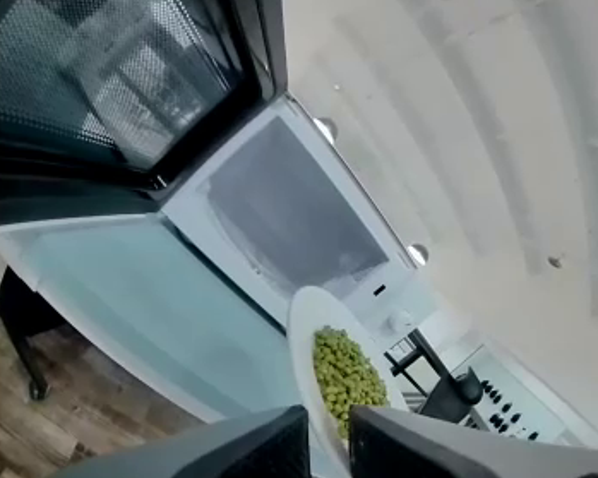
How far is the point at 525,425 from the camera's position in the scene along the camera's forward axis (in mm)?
3153

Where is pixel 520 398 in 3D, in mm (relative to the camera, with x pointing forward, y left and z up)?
(3573, -4571, -3194)

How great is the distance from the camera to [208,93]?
235mm

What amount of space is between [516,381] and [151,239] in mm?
6658

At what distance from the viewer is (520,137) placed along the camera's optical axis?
2547 mm

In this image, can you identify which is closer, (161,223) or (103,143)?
(103,143)

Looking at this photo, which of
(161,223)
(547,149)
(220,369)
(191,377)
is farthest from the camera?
(547,149)

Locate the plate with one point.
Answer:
(304, 328)

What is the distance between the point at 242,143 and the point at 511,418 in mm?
6541

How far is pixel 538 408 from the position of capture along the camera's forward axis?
3.154 m

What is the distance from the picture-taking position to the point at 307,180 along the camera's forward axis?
0.386 metres

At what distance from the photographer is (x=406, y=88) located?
361.1 centimetres

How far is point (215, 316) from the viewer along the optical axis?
31.5 cm

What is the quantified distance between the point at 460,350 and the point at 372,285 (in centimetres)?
632.4

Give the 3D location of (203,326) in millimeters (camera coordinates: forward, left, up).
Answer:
(280, 112, -98)

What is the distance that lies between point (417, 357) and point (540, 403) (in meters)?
5.100

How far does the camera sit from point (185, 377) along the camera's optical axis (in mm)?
202
